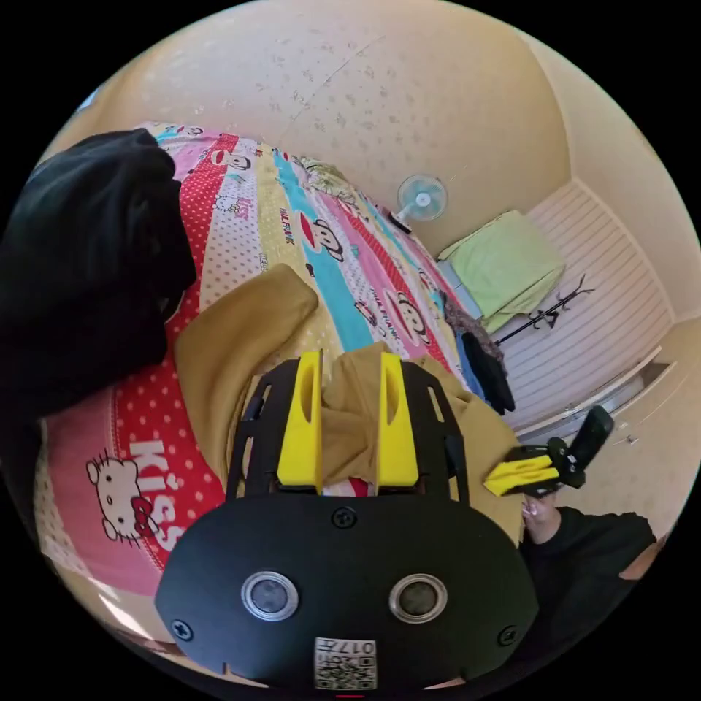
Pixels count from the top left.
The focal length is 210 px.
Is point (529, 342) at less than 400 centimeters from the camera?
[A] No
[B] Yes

B

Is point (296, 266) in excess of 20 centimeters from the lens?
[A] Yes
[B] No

A

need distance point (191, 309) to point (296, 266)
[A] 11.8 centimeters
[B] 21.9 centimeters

B

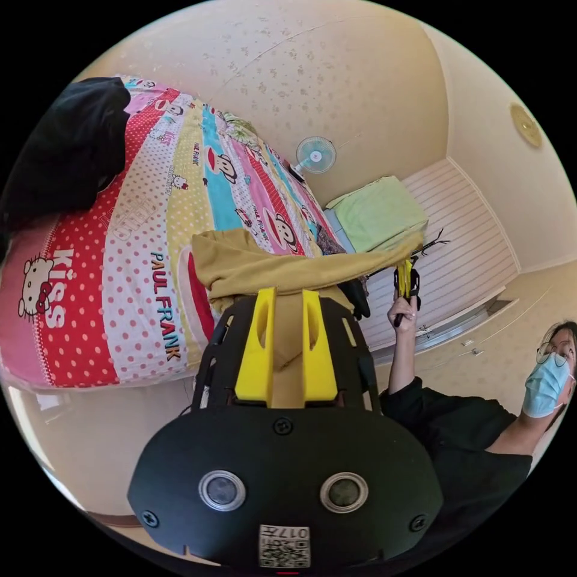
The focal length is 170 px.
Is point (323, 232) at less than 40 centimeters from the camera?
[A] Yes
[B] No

B

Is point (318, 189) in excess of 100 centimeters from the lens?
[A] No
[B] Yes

B

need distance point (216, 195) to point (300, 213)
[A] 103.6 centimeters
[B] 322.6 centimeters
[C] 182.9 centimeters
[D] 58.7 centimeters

D

